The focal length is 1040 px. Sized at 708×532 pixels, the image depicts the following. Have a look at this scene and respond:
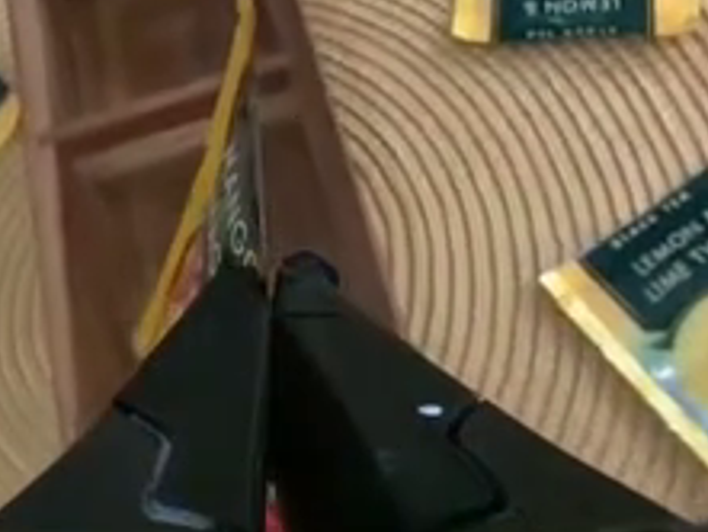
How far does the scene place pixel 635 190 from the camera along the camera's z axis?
11.18 inches

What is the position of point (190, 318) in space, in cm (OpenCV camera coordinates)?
(-1.5, 0.5, 9.2)

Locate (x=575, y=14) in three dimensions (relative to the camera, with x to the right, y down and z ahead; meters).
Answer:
(0.061, -0.071, 0.301)

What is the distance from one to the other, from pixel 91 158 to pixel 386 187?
8.2 cm

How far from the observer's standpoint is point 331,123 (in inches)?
9.82

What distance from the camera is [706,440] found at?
255mm

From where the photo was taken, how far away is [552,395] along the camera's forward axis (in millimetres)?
268

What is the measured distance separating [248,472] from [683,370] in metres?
0.21

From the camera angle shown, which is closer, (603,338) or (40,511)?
(40,511)

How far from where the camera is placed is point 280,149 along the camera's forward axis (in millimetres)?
289

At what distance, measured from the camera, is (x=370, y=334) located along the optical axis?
0.295 feet

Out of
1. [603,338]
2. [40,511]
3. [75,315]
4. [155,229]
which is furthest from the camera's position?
[155,229]

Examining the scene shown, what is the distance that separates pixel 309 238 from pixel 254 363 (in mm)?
198

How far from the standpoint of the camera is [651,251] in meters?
0.28

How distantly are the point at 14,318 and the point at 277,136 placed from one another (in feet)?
0.31

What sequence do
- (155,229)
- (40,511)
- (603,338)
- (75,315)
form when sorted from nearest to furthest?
(40,511) < (75,315) < (603,338) < (155,229)

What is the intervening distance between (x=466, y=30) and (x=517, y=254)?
70 mm

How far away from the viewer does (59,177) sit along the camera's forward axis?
258 millimetres

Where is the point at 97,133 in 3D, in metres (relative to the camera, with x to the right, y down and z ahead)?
(-0.066, -0.034, 0.261)

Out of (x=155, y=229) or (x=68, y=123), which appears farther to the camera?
(x=155, y=229)

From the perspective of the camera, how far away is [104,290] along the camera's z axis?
0.27 m

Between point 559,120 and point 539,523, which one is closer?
point 539,523
